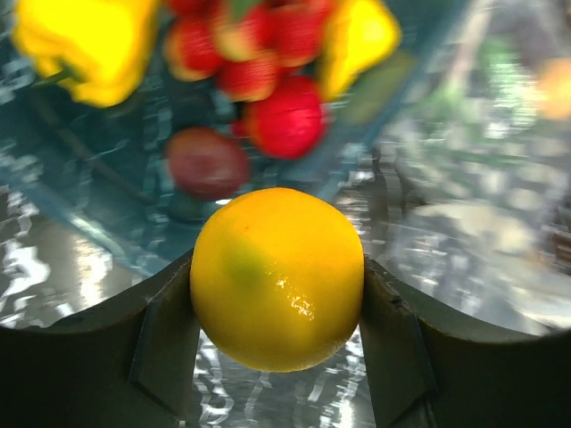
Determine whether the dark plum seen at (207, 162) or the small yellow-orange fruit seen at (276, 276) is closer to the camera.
The small yellow-orange fruit
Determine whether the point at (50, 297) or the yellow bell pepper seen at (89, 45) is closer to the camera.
The yellow bell pepper seen at (89, 45)
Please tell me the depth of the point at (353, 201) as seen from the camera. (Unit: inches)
14.2in
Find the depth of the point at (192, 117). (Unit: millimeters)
297mm
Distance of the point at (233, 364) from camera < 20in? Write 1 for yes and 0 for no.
1
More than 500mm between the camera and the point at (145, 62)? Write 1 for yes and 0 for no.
0
